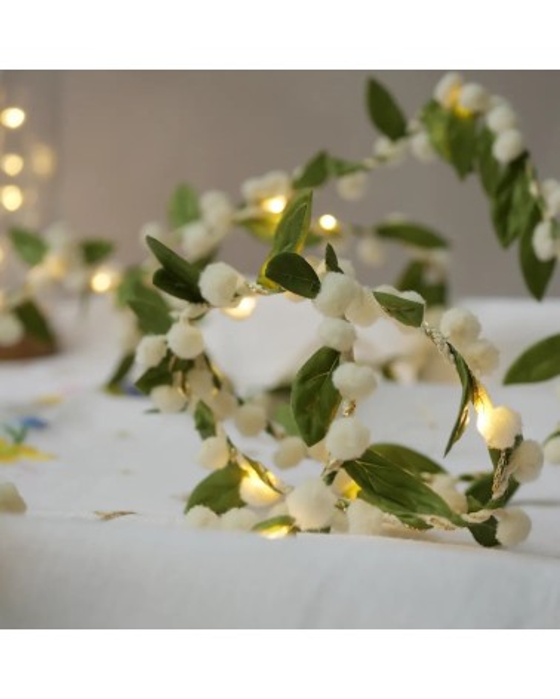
[request] From this vantage point, how far off is the green leaf at (394, 487)? Round it.
[reply] about 71 centimeters
[request] Tell me how far into the scene the spot at (331, 286) sits, measured from the camera. Round it.
[reply] about 68 centimeters
[request] How far does the camera sit from the spot at (144, 468)? Round it.
[reply] about 89 centimeters
